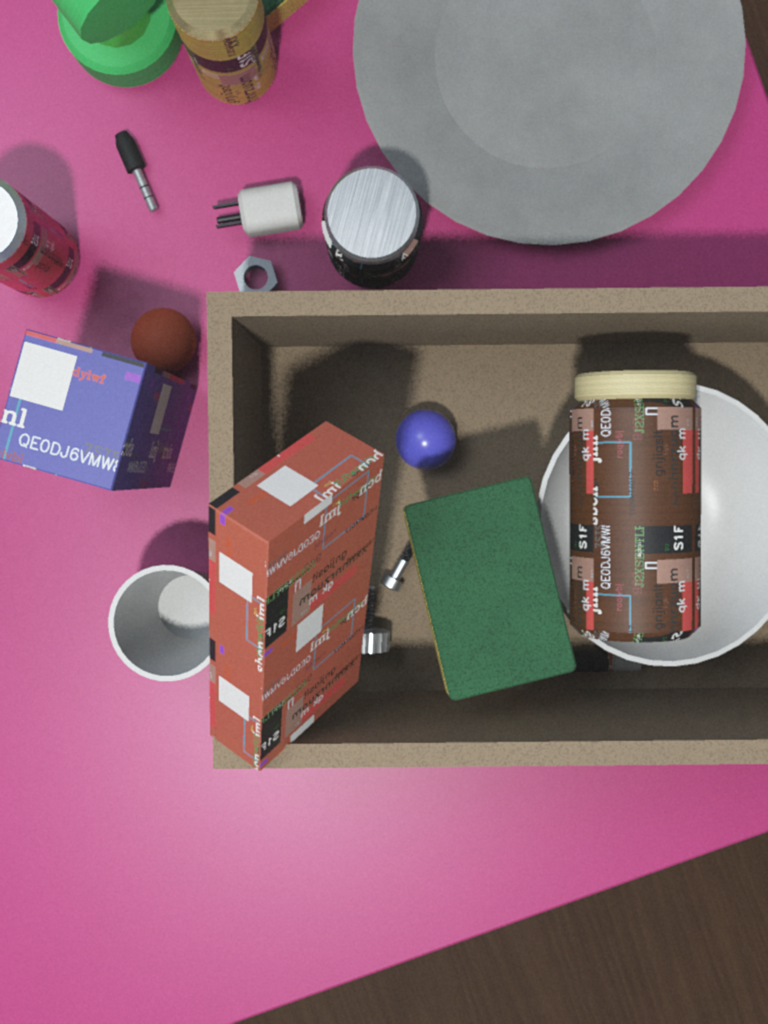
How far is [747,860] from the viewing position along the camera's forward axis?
169.6cm

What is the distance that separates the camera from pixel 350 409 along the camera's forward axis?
0.856 meters

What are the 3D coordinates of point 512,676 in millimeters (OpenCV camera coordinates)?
(73, 93, 721)

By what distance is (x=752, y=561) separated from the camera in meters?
0.802

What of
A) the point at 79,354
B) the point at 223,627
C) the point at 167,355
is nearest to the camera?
the point at 223,627

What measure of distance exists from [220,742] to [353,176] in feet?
1.107

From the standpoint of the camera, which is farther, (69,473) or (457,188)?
(457,188)

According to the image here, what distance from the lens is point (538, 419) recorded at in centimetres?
85.6

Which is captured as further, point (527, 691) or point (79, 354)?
point (527, 691)

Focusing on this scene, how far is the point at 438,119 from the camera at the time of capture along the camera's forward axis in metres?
0.846

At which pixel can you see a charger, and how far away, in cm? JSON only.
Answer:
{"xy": [265, 210], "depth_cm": 82.5}

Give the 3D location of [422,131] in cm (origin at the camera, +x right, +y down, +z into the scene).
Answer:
(2.6, -25.2, 84.2)

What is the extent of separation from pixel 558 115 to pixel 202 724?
47.5 centimetres

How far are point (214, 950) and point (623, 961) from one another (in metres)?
0.985

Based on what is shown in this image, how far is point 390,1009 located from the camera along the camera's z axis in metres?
1.702

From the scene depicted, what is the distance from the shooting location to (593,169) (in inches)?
33.38

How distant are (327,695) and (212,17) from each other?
0.388m

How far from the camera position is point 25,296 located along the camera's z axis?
85.6 centimetres

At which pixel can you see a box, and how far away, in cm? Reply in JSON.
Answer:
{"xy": [94, 415], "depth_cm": 67.2}
